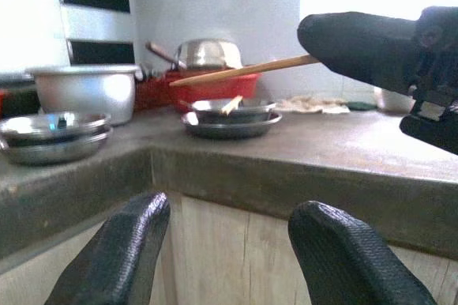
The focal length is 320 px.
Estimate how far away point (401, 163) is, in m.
0.38
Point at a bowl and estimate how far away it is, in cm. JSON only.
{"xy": [95, 89], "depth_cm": 64.1}
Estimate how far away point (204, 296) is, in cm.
60.0
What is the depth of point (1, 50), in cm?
83.4
